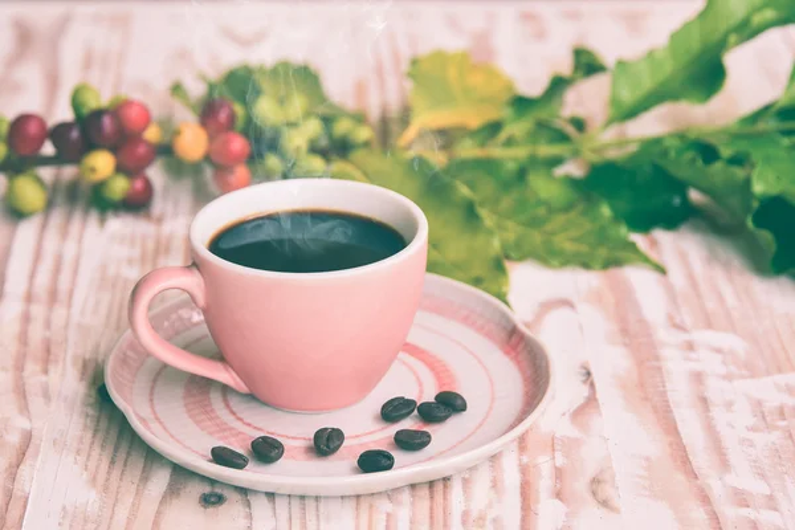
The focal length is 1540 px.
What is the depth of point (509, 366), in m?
0.495
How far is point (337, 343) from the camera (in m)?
0.463
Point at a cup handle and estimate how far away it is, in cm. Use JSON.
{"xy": [162, 345], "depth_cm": 47.2}
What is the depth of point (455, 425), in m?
0.467
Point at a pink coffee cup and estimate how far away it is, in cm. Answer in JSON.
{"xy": [294, 309], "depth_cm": 45.2}
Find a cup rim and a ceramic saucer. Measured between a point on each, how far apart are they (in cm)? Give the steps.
Cup rim: at (313, 276), depth ~ 44.7 cm
Ceramic saucer: at (423, 370), depth ~ 50.0 cm
Difference across the image ~ 4.5 cm
Depth difference = 50.0 - 44.7 = 5.3 cm
Straight-line distance = sqrt(difference across the image**2 + depth difference**2) = sqrt(4.5**2 + 5.3**2) = 7.0 cm
